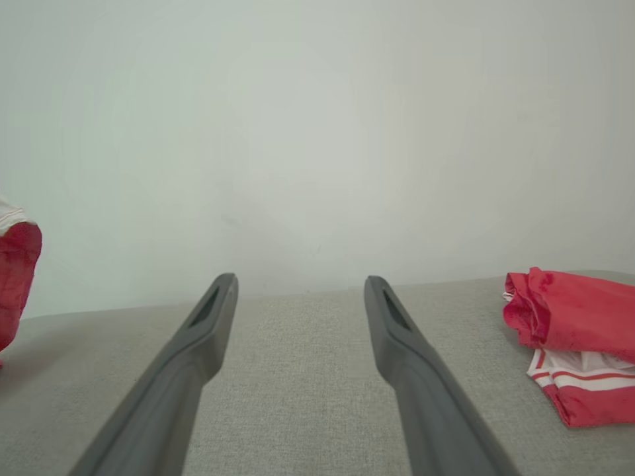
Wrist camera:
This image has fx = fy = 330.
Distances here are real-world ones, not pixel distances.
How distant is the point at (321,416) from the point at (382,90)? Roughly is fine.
0.51 m
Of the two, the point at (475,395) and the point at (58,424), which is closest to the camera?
the point at (475,395)
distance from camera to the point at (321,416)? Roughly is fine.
0.25 m
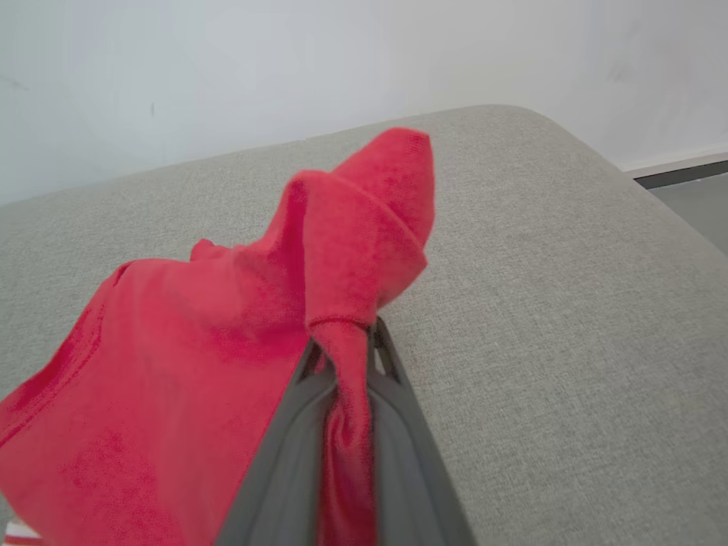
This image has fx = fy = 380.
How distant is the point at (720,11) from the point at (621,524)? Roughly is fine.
0.79 m
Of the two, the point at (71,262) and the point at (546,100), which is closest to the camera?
the point at (71,262)
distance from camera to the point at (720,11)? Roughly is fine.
0.58 m
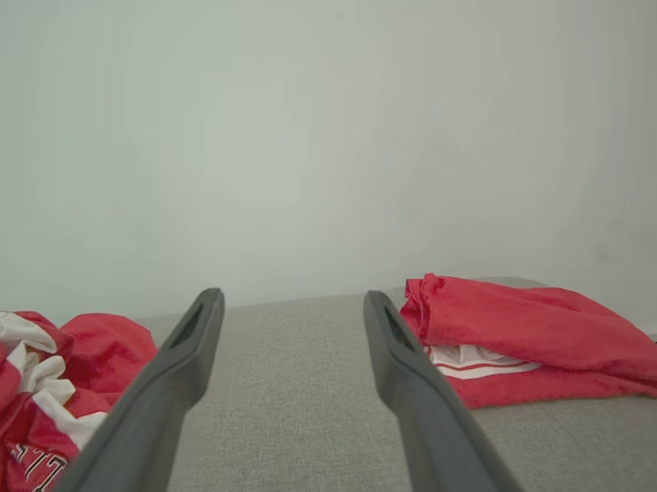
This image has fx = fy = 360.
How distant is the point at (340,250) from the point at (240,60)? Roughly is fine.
0.36 m
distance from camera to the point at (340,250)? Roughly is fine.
0.68 m
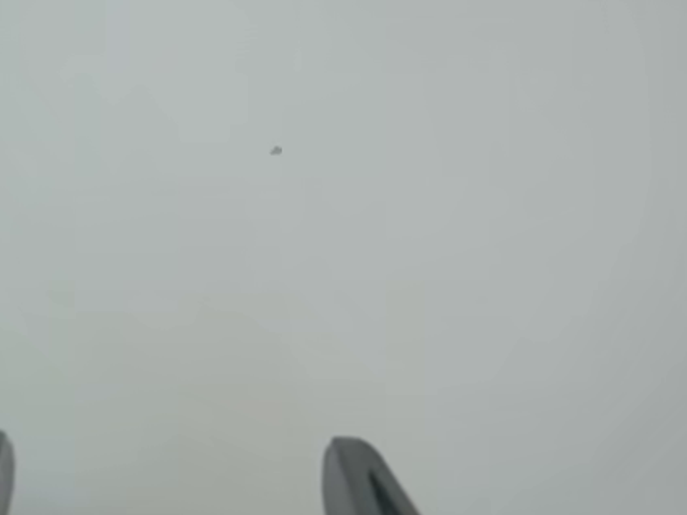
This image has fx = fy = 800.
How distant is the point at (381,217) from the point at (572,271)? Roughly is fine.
0.13 m
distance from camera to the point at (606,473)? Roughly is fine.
0.58 m
